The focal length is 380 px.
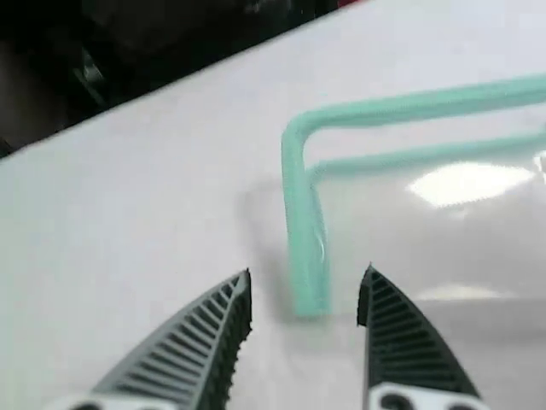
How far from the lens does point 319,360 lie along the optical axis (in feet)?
0.738

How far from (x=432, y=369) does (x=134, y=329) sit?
0.229m

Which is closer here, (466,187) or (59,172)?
(466,187)

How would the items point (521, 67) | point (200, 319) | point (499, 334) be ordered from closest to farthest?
1. point (200, 319)
2. point (499, 334)
3. point (521, 67)

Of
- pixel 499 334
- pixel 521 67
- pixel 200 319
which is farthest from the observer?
pixel 521 67

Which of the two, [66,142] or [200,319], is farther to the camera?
[66,142]

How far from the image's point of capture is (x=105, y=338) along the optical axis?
266mm

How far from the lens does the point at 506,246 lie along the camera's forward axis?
239mm

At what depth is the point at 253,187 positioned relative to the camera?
314 millimetres

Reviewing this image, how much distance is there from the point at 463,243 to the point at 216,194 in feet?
0.613

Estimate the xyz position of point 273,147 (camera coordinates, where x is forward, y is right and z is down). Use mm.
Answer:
(335, 0, -51)

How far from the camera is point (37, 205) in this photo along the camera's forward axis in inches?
14.45

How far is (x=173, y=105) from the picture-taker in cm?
40.8

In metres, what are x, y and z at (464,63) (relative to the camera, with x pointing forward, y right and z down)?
(0.342, 0.169, -0.126)

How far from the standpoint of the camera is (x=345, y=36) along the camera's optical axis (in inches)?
16.07

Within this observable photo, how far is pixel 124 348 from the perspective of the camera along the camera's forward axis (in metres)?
0.259

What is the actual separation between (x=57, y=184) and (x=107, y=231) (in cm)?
9.9

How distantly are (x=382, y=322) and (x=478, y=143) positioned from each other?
238 mm

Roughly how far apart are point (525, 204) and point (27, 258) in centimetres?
38.4

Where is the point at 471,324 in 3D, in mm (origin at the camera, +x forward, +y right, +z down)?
(217, 111, 66)

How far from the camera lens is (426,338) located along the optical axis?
0.094 m

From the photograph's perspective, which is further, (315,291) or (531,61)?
(531,61)

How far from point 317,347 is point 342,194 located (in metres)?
0.113
